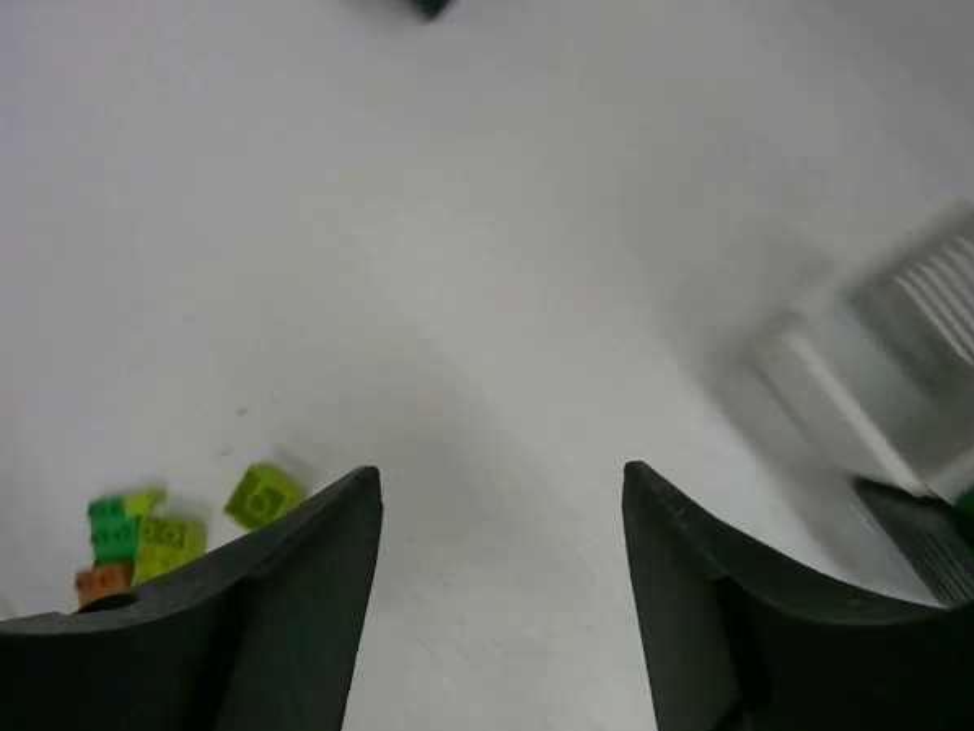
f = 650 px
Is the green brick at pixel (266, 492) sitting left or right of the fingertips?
left
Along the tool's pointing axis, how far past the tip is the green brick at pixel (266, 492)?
11.5 centimeters
